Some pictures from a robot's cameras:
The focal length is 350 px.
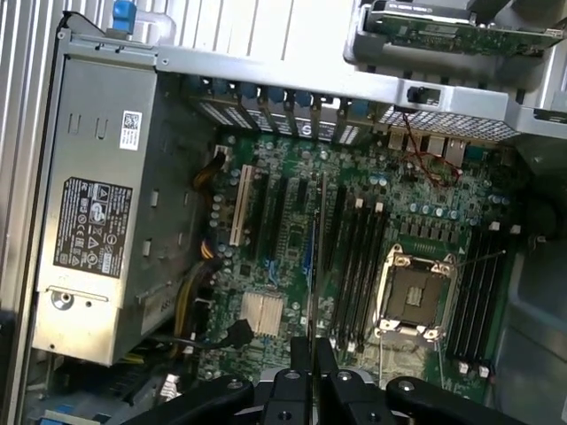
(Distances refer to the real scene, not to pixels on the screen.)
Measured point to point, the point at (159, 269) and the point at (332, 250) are 173 millimeters apart.
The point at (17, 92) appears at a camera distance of 404 millimeters.
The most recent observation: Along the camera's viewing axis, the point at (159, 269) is 295 millimeters out.
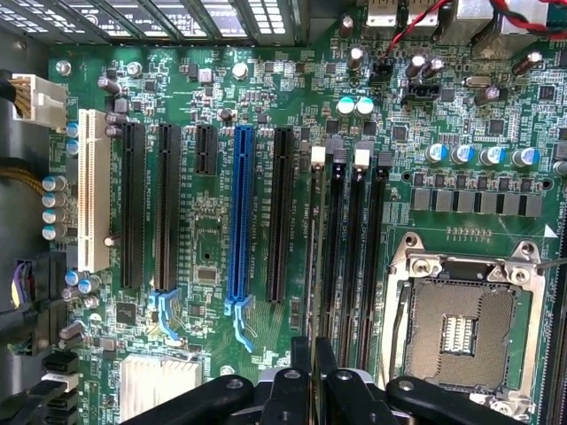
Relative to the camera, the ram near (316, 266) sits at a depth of 184 millimeters.
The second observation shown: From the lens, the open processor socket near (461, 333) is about 179 millimeters away.
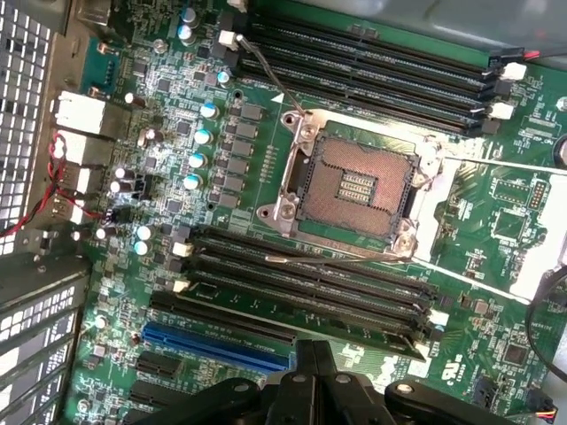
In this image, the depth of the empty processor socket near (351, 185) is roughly 203 millimeters.
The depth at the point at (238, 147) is 198 millimeters.
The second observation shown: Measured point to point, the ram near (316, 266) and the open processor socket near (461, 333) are 82 millimeters apart.
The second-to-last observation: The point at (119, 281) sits 201 millimeters from the camera.
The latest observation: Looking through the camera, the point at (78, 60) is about 183 millimeters away.
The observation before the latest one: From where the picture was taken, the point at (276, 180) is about 177 millimeters away.
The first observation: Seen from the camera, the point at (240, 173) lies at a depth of 377 millimeters.
